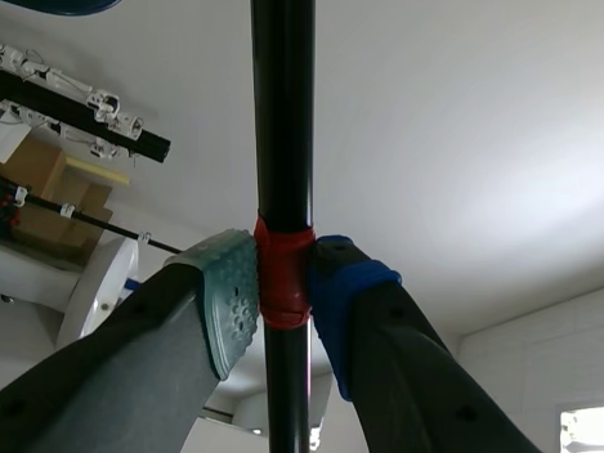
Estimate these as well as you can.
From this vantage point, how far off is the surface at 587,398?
190 centimeters.
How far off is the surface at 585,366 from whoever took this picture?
198 centimeters.
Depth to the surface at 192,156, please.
204 centimeters.
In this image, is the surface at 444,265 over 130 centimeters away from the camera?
Yes.
